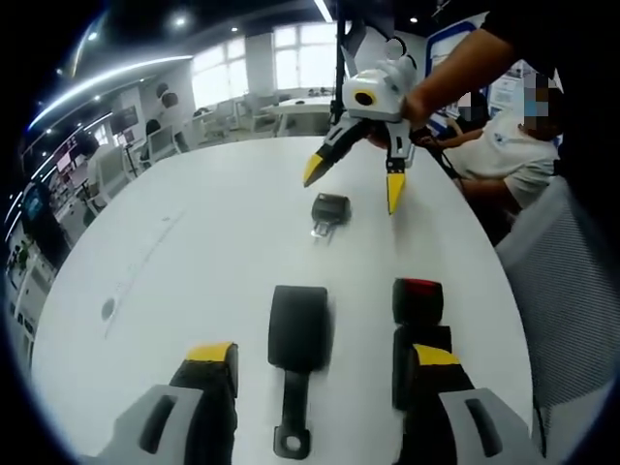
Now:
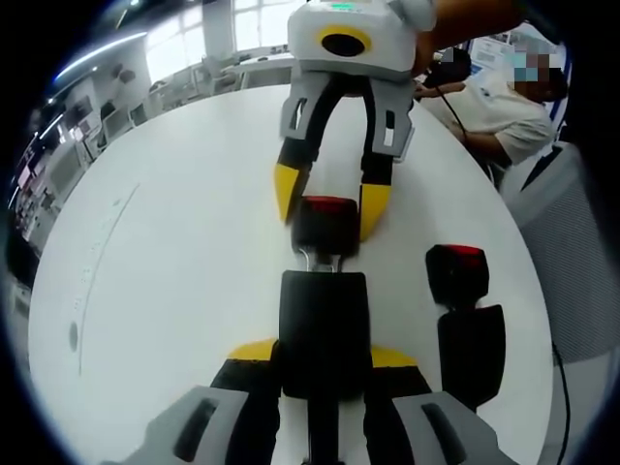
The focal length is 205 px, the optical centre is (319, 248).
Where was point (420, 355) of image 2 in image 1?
[375, 358]
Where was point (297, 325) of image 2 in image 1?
[285, 311]
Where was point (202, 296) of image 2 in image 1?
[230, 293]
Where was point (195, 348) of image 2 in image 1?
[216, 325]
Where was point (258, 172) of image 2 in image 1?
[283, 215]
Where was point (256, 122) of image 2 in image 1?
[287, 172]
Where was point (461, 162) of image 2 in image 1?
[456, 212]
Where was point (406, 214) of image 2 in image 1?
[387, 256]
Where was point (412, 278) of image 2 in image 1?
[379, 302]
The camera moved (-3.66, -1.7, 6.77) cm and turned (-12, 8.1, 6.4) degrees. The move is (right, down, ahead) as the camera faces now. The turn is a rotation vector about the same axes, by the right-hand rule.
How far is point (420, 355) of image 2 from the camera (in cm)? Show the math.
In image 1: (375, 358)
Lens distortion: too large to triangulate
Estimated depth ≈ 11.8 cm
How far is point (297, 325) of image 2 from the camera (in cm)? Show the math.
In image 1: (285, 311)
Lens distortion: small
Corrected for the turn = (285, 311) rotated by (12, -8.1, -6.4) degrees = (261, 272)
Shift in y = 272 - 325 = -53 px
Pixels from centre = 272 - 248 = 24 px
Depth = (focal length * move down - pixels from centre * move ahead) / shift = (205 * (-1.7) - 24 * 6.77) / (-53) = (-348.5 - 162.48) / (-53) = -510.98 / (-53) = 9.6 cm
